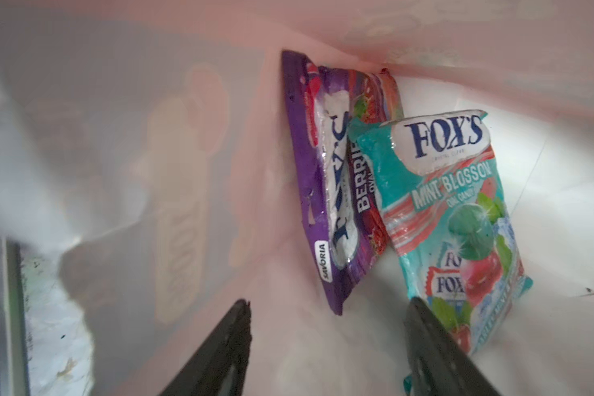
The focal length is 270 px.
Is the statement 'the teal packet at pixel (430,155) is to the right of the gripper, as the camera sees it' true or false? true
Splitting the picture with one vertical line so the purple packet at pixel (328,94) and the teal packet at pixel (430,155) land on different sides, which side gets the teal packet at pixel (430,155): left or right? right
